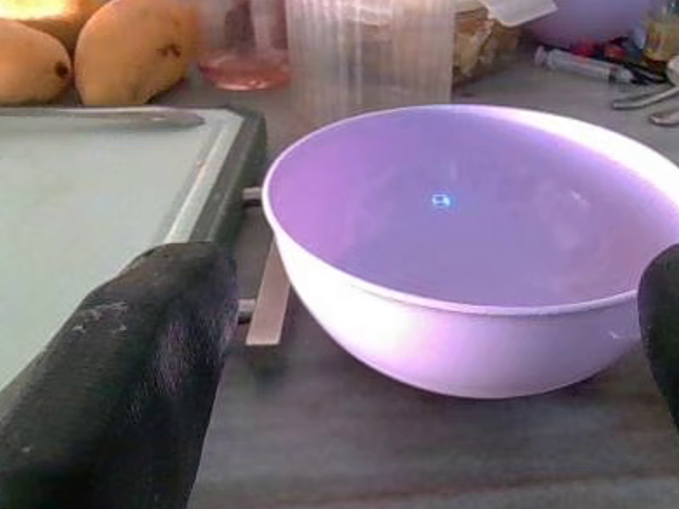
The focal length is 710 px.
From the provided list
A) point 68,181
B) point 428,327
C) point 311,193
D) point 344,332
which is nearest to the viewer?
point 428,327

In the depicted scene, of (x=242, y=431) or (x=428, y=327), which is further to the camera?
(x=242, y=431)

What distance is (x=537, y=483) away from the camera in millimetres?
195

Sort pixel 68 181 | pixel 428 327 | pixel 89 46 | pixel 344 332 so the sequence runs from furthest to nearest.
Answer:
pixel 89 46, pixel 68 181, pixel 344 332, pixel 428 327

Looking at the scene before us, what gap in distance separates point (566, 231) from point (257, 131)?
18.7 centimetres

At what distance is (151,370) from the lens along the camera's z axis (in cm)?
7.1

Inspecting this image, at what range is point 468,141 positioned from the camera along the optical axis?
10.66 inches

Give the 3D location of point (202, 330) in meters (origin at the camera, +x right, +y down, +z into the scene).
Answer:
(-0.017, 0.009, 0.088)

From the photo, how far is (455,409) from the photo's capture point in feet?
0.717

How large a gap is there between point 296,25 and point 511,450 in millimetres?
240

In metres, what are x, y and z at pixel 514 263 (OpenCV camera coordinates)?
(0.064, 0.003, 0.252)

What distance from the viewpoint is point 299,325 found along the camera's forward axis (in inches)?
10.08

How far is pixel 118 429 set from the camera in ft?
0.212

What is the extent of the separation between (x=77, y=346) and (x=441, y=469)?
150 millimetres

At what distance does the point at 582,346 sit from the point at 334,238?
97mm

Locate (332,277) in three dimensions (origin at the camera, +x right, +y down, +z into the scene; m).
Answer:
(-0.002, 0.006, 0.182)

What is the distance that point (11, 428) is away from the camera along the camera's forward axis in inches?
2.49

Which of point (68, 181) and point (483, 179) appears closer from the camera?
point (483, 179)

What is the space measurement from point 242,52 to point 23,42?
5.13 inches

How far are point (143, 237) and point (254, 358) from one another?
0.241ft

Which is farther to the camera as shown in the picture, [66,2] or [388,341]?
[66,2]

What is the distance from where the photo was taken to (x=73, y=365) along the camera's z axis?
69mm

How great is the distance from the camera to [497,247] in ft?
0.845
